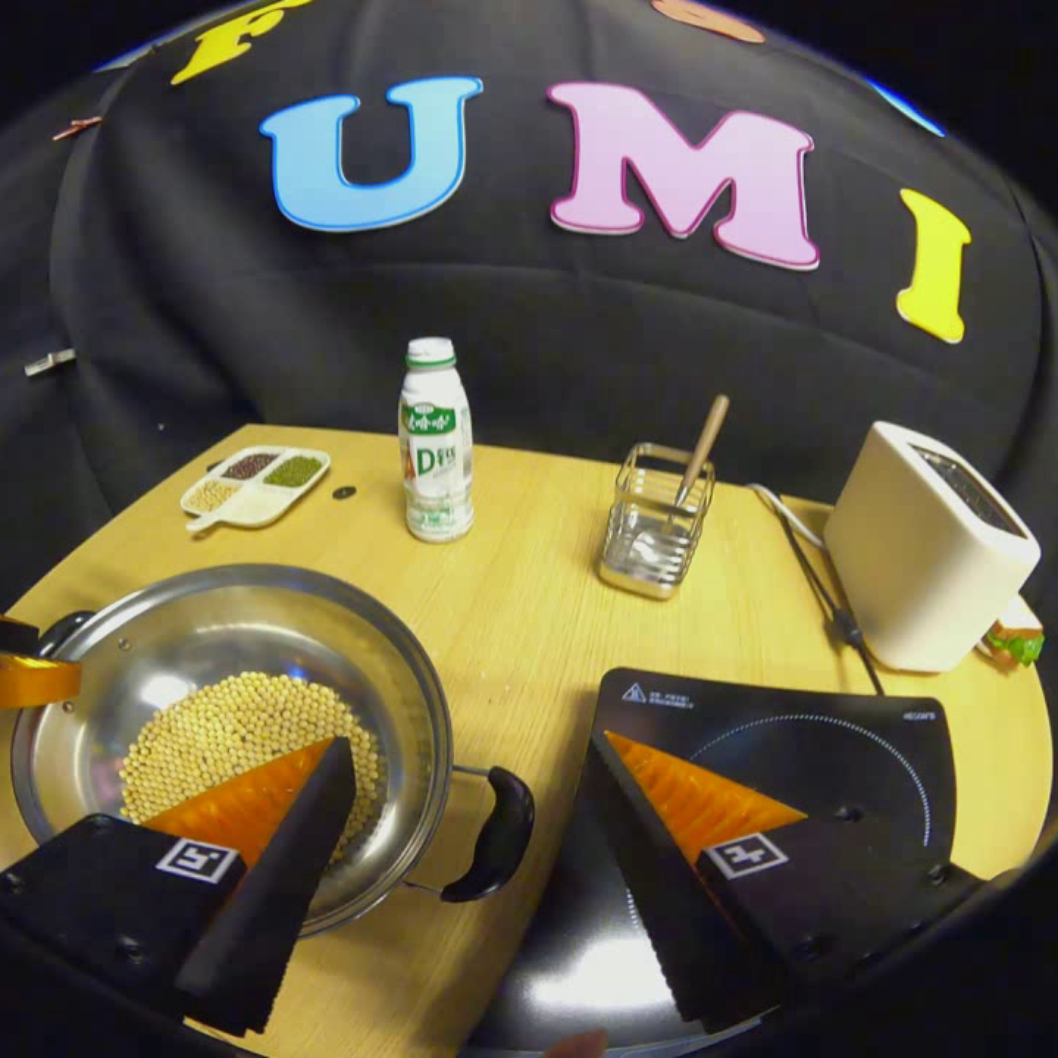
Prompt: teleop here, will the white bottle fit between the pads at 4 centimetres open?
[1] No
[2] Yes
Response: [1] No

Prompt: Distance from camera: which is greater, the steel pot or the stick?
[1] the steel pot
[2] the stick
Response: [2] the stick

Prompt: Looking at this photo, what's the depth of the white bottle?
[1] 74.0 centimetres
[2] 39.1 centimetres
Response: [2] 39.1 centimetres

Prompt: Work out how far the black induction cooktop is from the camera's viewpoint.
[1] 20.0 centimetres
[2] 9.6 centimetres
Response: [1] 20.0 centimetres

